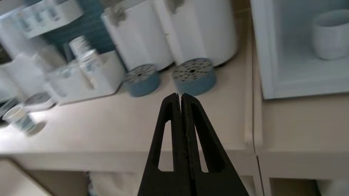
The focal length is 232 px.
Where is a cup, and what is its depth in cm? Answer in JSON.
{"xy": [335, 32], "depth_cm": 42.8}
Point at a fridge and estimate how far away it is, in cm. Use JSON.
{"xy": [286, 72], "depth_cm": 48.6}
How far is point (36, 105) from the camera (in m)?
0.95
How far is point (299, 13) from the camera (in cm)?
56.3
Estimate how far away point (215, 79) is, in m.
0.64
